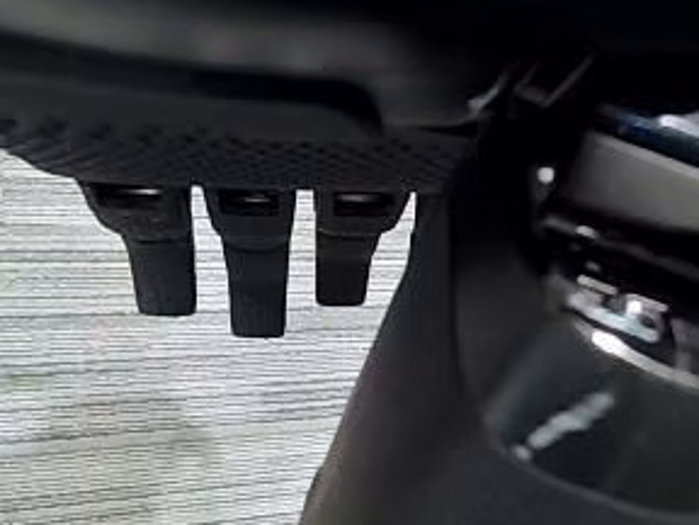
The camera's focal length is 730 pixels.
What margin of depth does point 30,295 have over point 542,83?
roughly 53.4 cm

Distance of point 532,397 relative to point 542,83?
roughly 2.7 cm

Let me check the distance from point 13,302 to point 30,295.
roughly 1.4 cm

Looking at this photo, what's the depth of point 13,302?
roughly 59.3 cm

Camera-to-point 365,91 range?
roughly 6.8 cm

